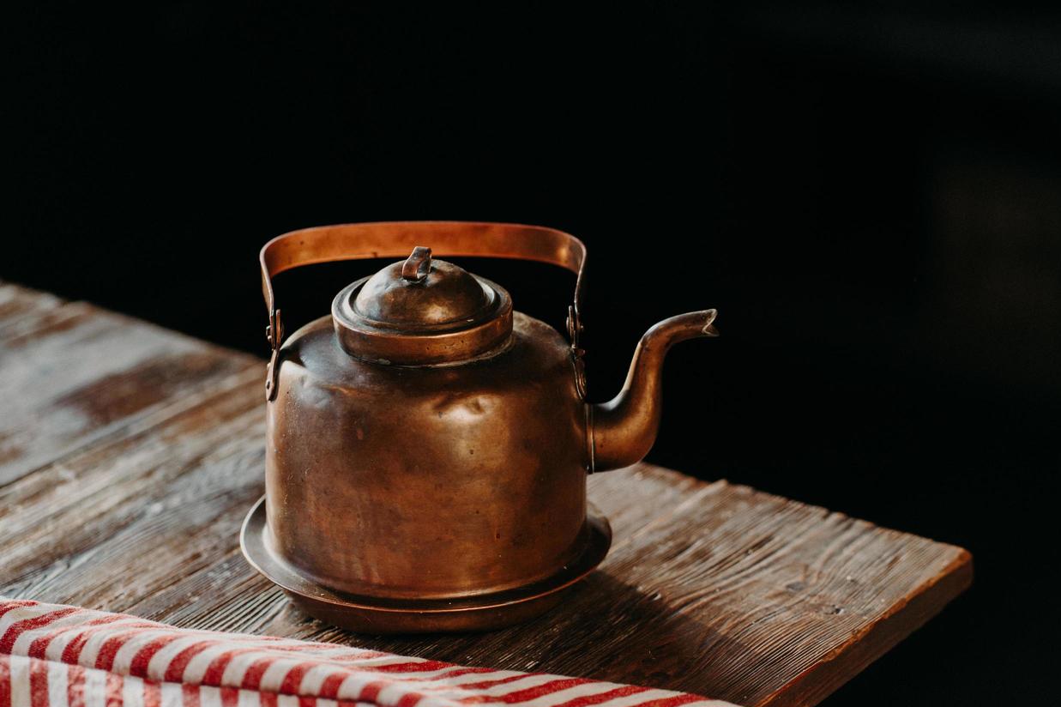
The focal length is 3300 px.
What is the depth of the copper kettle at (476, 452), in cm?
167.1
